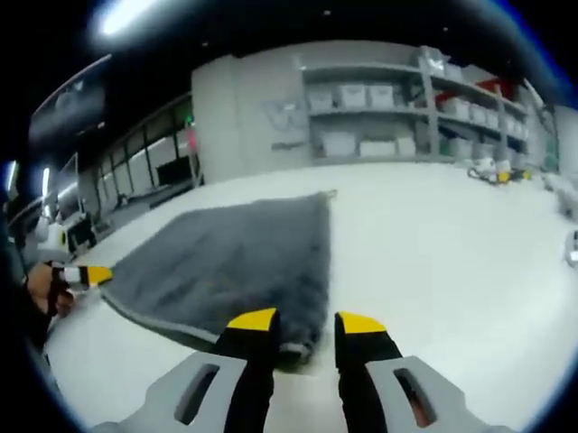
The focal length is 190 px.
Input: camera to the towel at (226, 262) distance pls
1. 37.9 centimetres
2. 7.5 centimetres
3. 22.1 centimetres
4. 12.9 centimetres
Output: 3.
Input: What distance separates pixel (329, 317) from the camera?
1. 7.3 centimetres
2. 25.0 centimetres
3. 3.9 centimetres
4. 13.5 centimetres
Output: 4.
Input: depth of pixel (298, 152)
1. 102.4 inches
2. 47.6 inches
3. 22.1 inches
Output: 1.
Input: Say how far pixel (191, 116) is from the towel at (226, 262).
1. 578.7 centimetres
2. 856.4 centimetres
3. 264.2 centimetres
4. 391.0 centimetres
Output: 4.
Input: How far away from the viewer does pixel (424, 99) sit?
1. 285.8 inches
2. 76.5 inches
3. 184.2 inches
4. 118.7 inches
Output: 2.
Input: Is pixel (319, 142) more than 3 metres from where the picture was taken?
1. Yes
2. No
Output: 2.
